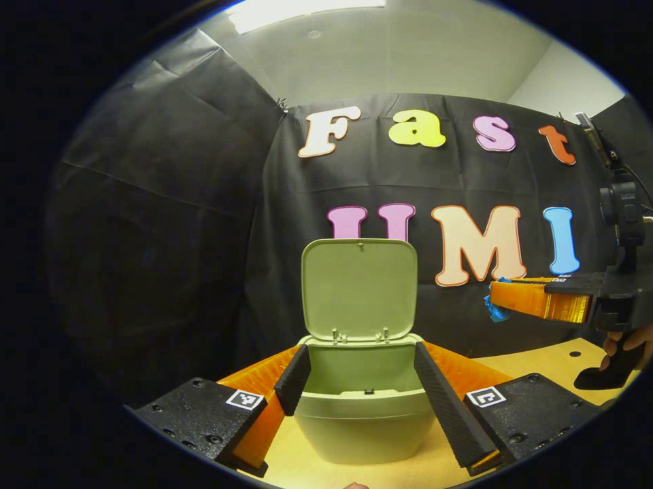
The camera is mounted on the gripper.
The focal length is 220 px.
the spot at (335, 117) or the spot at (442, 127) nearer to camera
1) the spot at (442, 127)
2) the spot at (335, 117)
1
Does the gap between the lens and the spot at (447, 269) exceed 100cm?
1) Yes
2) No
2
What distance separates the spot at (356, 115) from the camera?
1) 80cm
2) 18cm
3) 38cm
1
What distance separates the spot at (346, 255) from the camera?
1) 75cm
2) 34cm
3) 7cm
4) 16cm
2
Tell me how far into the scene the spot at (198, 296) sits, measured from the camera.
1) 38cm
2) 88cm
3) 58cm
4) 25cm
3
At what distance from the camera does the spot at (243, 100) appear?
1) 40cm
2) 65cm
3) 25cm
2
